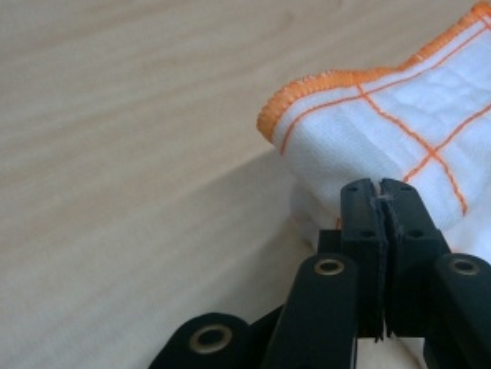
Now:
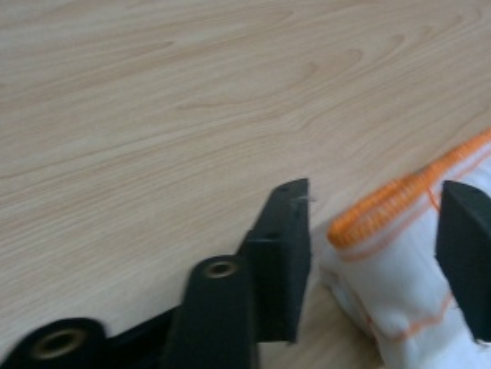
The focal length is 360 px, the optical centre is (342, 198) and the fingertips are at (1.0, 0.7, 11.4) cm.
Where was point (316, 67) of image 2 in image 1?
[292, 16]
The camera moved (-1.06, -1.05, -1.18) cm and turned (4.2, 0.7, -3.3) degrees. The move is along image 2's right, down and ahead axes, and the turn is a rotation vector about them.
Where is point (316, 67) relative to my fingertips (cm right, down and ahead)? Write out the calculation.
Match in image 1: (292, 16)
Lens distortion: small
With the camera's turn undone = (292, 16) rotated by (-4.2, -0.7, 3.3) degrees = (299, 45)
Parallax in y = 45 - 67 = -22 px
Pixels from centre = 45 - 198 = -153 px
Depth = (focal length · move down - pixels from centre · move ahead) / parallax = (360 · (-1.05) - (-153) · (-1.18)) / (-22) = (-378 - 180.54) / (-22) = -558.54 / (-22) = 25.4 cm
Right of the camera = (x - centre x) · depth / focal length = (316 - 342) · 25.4 / 360 = -1.8 cm
Down from the camera = (y - centre y) · depth / focal length = (67 - 198) · 25.4 / 360 = -9.2 cm
Offset = (right, down, depth) - fingertips = (-1.8, -9.2, 25.4) - (1.0, 0.7, 11.4) = (-2.8, -9.9, 14.0) cm
Would the fingertips close on that exact spot? no
